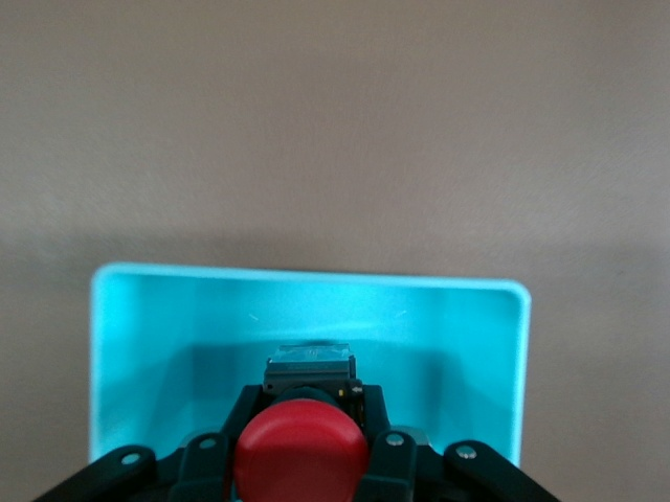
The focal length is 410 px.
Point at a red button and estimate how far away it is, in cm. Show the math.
Location: (300, 451)
Endpoints: (236, 450), (369, 450)
Size in the image = 369 − 236 = 133 px
Real size ≈ 3.8 cm
Distance from the camera = focal length × real size ÷ size in the image = 410 × 3.8 ÷ 133 = 11.7 cm
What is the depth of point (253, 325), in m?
0.202
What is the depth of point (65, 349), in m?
0.202
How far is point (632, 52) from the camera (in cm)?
19.9
